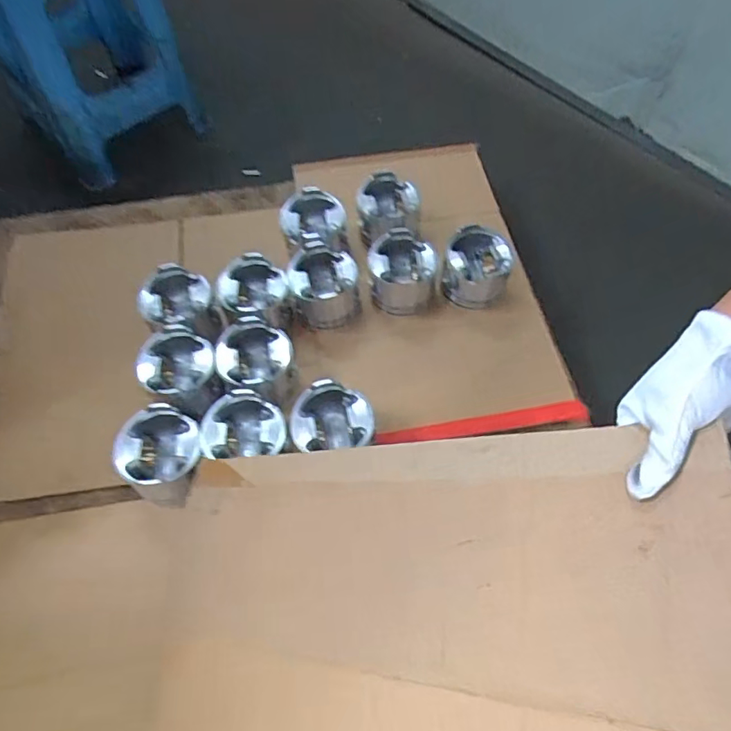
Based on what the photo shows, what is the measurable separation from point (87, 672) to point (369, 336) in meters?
0.599

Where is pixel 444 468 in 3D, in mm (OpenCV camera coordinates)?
(72, 93, 485)

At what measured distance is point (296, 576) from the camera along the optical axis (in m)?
0.526

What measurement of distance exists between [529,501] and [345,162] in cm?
90.7

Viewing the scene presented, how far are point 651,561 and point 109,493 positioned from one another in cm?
70.4

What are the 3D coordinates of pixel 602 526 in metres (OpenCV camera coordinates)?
(0.173, 0.118, 0.390)

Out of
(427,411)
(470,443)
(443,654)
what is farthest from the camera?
(427,411)

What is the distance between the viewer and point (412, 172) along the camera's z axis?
1223mm

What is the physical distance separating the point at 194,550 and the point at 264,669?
7.79 inches

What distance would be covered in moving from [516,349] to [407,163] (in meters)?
0.535

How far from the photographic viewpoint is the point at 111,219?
41.42 inches

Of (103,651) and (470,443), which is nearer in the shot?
(470,443)

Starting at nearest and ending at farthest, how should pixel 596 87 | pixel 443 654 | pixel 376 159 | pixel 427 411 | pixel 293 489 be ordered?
1. pixel 443 654
2. pixel 293 489
3. pixel 427 411
4. pixel 376 159
5. pixel 596 87

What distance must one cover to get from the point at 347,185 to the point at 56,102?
2.107 feet

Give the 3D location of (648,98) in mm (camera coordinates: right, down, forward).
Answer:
(703, -662, 1323)

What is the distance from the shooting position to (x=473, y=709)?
0.393m

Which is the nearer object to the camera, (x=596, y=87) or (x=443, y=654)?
(x=443, y=654)

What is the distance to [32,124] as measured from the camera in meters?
1.177

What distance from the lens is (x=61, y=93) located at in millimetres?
1122

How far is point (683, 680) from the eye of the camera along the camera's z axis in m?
0.330

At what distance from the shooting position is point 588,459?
415mm

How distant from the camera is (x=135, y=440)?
0.731m

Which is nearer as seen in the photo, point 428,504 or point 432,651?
point 432,651
